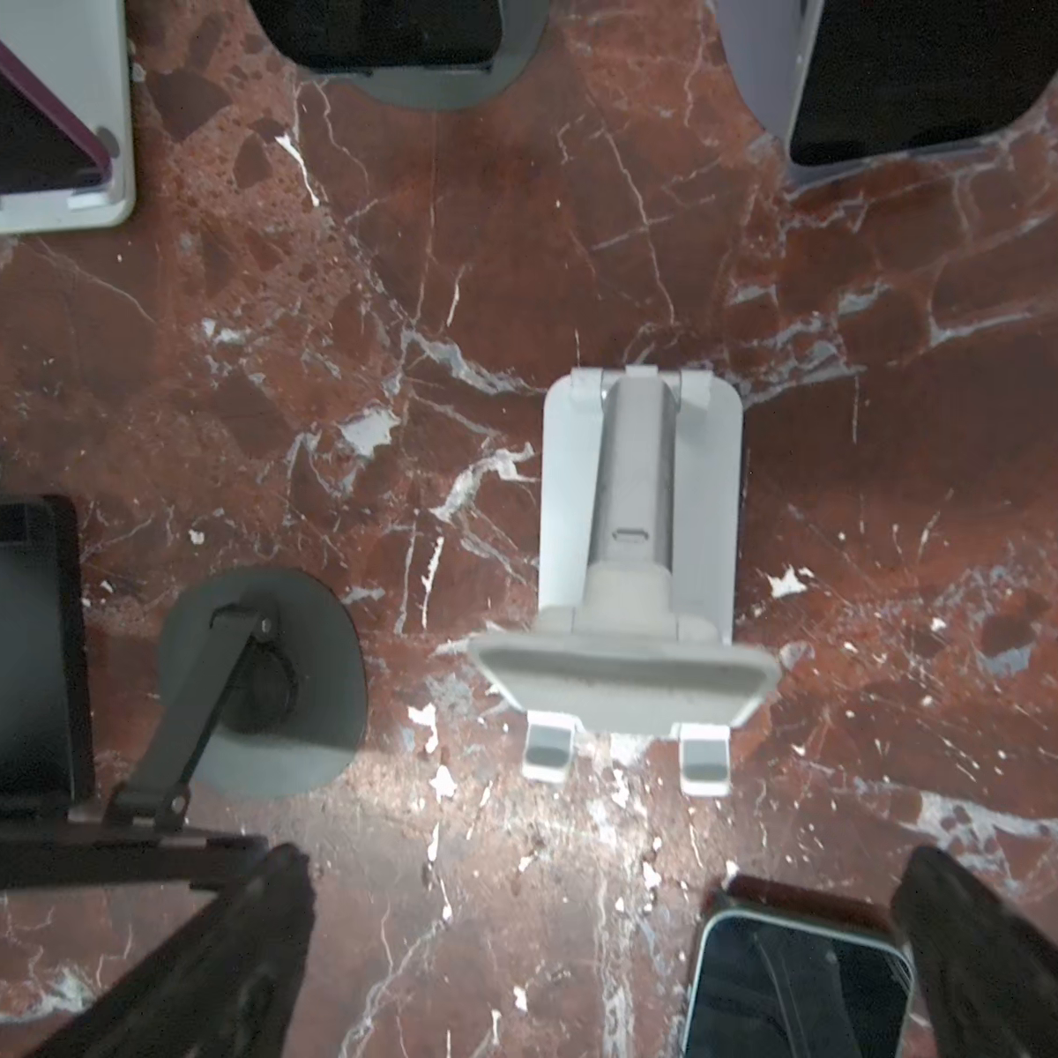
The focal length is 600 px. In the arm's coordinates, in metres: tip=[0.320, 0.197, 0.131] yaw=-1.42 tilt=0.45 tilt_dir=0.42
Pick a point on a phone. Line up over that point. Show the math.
Phone: pixel (799, 986)
Spot straight below the gripper: (634, 672)
Gap right in the image ≈ 0.058 m
Gap up in the image ≈ -0.100 m
Image right, in the arm's axes = (cos(yaw), sin(yaw)) = (cos(-1.42), sin(-1.42)) = (0.150, -0.989)
Image up, in the arm's axes = (-sin(yaw), cos(yaw)) = (0.989, 0.150)
Move = gap right × image right + gap up × image up = 0.058 × (0.150, -0.989) + (-0.100) × (0.989, 0.150) = (-0.090, -0.072) m
Goal = tip + move = (0.320, 0.197) + (-0.090, -0.072) = (0.230, 0.125) m
Distance to move = √((-0.090)² + (-0.072)²) = 0.115 m
Lined up before moving (within 0.02 m)? 0.115 ≥ 0.02, so no
